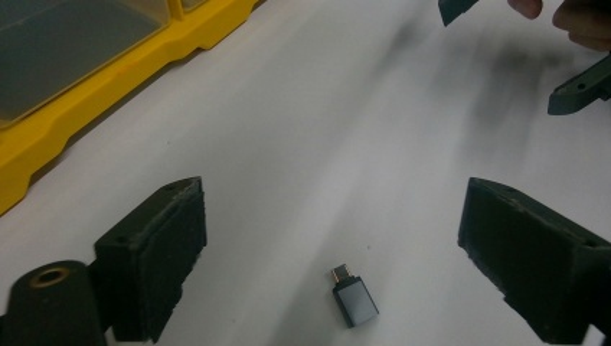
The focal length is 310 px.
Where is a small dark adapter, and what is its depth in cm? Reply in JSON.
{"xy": [350, 293], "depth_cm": 14.1}
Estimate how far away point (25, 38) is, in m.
0.133
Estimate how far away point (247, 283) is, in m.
0.145
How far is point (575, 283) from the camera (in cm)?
6.2
